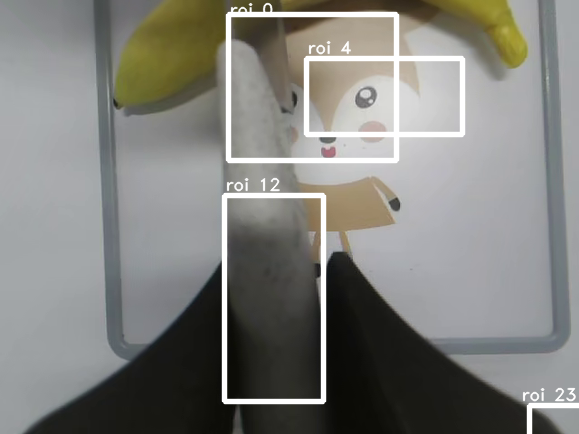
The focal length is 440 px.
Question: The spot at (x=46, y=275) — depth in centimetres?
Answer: 23.7 centimeters

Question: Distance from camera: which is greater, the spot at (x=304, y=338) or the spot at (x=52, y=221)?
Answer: the spot at (x=52, y=221)

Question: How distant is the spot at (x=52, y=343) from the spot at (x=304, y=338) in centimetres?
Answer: 20.7 centimeters

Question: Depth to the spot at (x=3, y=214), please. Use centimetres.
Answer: 23.8 centimeters

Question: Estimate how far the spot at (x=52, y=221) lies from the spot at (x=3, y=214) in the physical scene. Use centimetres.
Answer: 2.8 centimeters

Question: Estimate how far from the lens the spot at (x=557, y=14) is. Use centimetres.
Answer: 21.1 centimeters

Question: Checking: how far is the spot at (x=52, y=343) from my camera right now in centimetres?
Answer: 23.8 centimeters

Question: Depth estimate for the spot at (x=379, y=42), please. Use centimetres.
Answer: 21.7 centimeters

